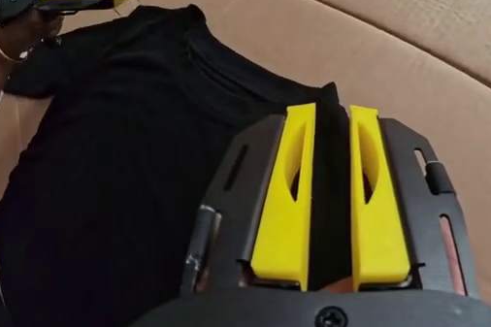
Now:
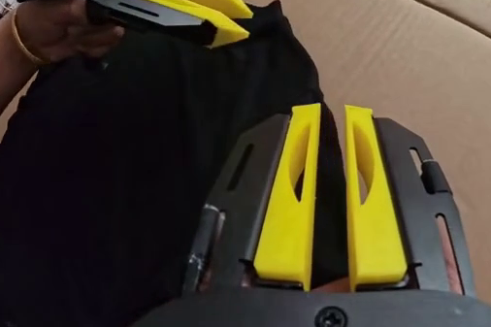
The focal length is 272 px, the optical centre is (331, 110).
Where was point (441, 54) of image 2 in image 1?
out of view
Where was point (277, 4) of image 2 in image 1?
[331, 86]
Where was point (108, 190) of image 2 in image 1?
[135, 293]
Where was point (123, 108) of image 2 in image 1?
[143, 198]
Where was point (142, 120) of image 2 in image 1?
[168, 220]
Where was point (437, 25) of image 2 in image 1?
out of view
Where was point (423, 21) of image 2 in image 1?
out of view
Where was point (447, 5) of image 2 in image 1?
out of view
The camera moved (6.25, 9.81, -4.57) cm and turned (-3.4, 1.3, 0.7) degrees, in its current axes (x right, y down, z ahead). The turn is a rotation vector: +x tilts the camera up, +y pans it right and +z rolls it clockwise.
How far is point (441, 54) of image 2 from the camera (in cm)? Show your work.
In image 1: out of view, so can't triangulate
Depth ≈ 30.3 cm
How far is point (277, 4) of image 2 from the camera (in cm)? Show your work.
In image 1: (331, 86)
Lens distortion: too large to triangulate
Depth ≈ 34.0 cm
